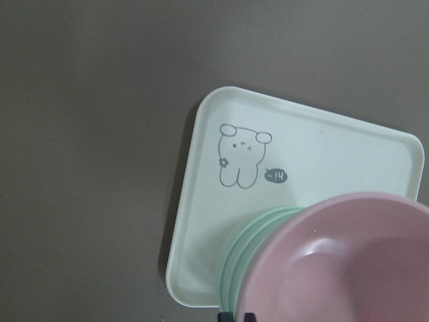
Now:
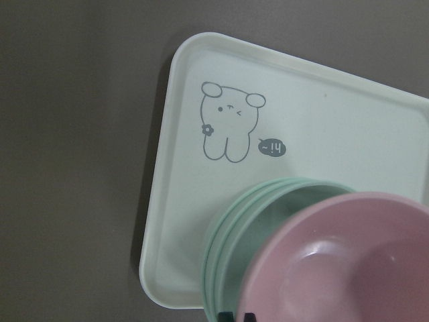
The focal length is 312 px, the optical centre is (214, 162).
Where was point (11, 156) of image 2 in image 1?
[69, 186]
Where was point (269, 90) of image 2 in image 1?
[274, 129]
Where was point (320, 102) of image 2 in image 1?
[316, 138]
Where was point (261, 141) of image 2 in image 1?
[267, 170]
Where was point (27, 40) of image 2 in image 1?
[84, 94]
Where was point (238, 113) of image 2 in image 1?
[249, 148]
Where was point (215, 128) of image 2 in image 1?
[230, 161]
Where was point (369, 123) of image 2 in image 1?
[357, 155]
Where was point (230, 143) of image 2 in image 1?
[241, 174]
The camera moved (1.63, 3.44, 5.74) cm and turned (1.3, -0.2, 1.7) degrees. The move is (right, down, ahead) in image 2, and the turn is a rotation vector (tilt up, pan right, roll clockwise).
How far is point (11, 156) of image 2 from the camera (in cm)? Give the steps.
Match in image 1: (69, 186)
Lens distortion: small
With the camera's turn undone = (69, 186) rotated by (-1.3, 0.2, -1.7) degrees = (71, 197)
Parallax in x = 71 - 11 = 60 px
Pixels from centre = 71 - 214 = -143 px
Depth = (focal length * move right - pixels from centre * move ahead) / parallax = (312 * 1.63 - (-143) * 5.74) / 60 = (508.56 - (-820.82)) / 60 = 1329.38 / 60 = 22.2 cm
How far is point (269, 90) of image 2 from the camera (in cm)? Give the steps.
Match in image 1: (274, 129)
Lens distortion: small
With the camera's turn undone = (274, 129) rotated by (-1.3, 0.2, -1.7) degrees = (274, 134)
Parallax in y = 134 - 90 = 44 px
Pixels from centre = 134 - 162 = -28 px
Depth = (focal length * move down - pixels from centre * move ahead) / parallax = (312 * 3.44 - (-28) * 5.74) / 44 = (1073.28 - (-160.72)) / 44 = 1234 / 44 = 28.0 cm
